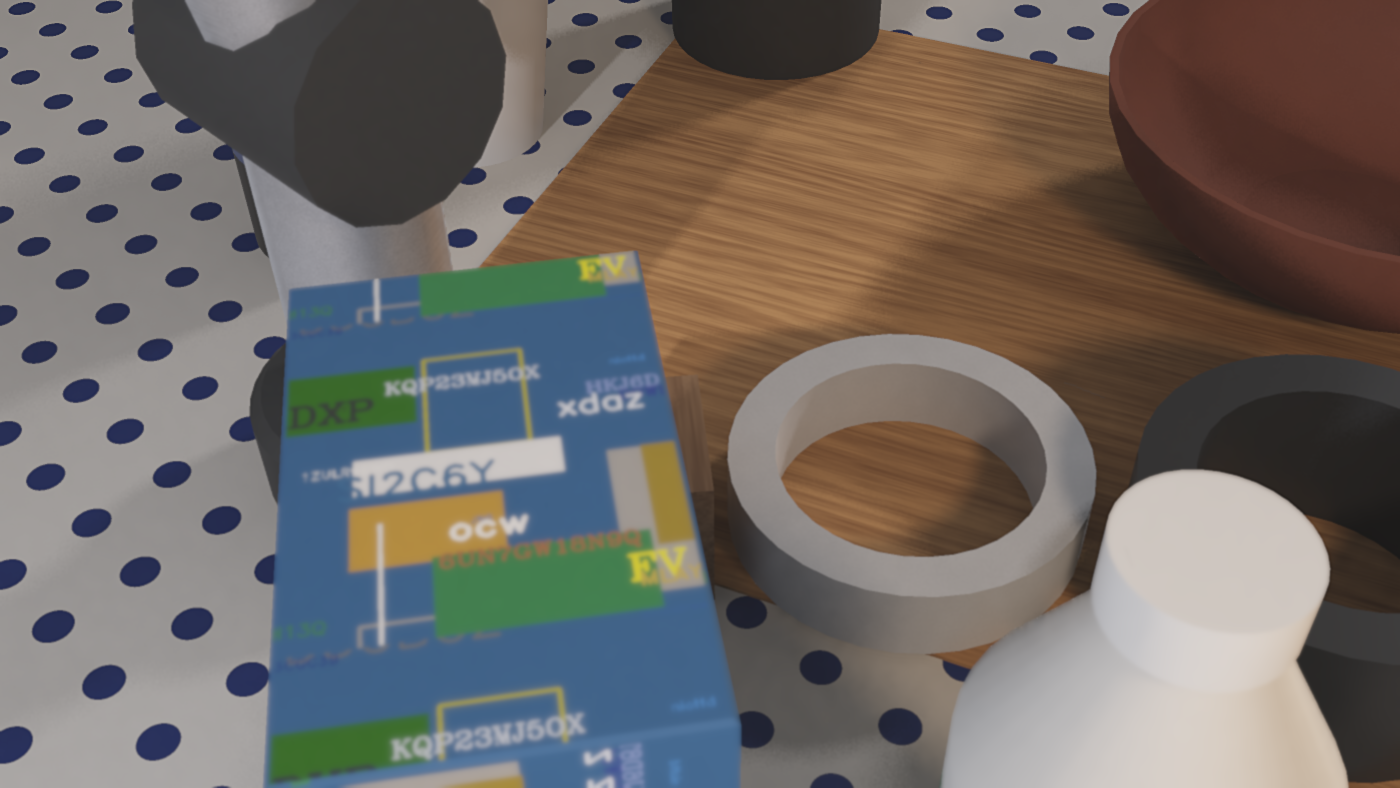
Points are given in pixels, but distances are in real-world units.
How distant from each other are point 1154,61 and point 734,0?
0.530 feet

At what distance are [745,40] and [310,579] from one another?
435 millimetres

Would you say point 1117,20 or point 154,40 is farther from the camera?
point 1117,20

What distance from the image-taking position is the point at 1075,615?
233 millimetres

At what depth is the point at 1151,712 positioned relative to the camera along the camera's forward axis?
217 mm

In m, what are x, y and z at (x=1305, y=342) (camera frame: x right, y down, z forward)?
(0.198, -0.017, 0.496)

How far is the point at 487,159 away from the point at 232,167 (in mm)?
98

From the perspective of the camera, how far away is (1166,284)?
1.702 ft

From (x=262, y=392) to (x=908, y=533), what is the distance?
0.621 ft

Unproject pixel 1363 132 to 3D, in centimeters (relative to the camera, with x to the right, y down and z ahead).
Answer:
(24.7, -9.8, 56.7)

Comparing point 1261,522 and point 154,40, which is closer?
point 1261,522

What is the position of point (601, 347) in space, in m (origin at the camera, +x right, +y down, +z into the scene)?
(-0.016, -0.008, 0.246)

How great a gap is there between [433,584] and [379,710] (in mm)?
21

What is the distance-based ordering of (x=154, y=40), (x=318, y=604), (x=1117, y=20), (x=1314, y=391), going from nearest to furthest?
(x=318, y=604), (x=154, y=40), (x=1314, y=391), (x=1117, y=20)

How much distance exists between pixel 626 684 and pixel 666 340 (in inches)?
12.12

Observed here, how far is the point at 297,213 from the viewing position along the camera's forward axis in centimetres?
37.0

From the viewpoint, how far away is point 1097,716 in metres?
0.22

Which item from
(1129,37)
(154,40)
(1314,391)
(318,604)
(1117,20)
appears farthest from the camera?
(1117,20)

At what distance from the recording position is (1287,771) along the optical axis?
222 mm

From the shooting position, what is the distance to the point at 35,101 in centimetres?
61.4

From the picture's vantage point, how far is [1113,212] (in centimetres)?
54.9

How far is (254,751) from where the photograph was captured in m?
0.39
